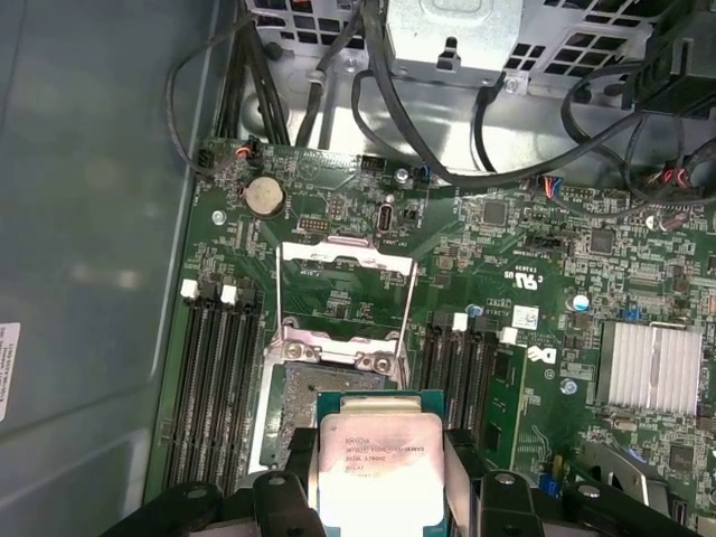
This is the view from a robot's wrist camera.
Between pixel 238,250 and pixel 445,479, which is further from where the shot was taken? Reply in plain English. Of the two, pixel 445,479 and pixel 238,250, the farther is pixel 238,250.
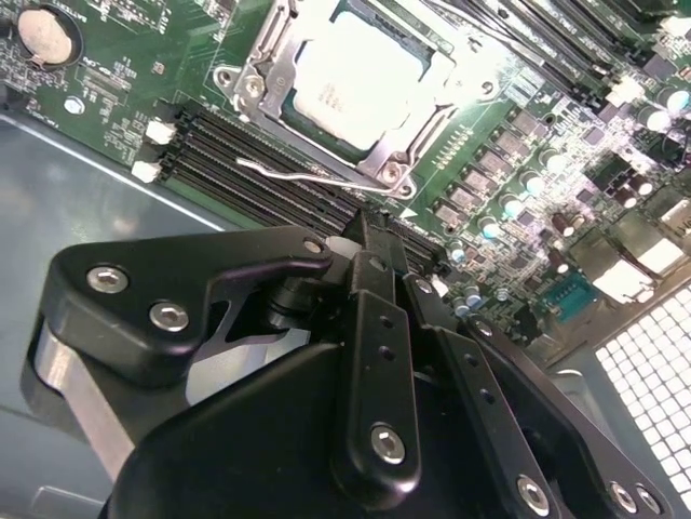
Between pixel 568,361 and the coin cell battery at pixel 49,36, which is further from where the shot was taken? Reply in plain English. Of the two, the coin cell battery at pixel 49,36 and pixel 568,361, the farther is pixel 568,361.
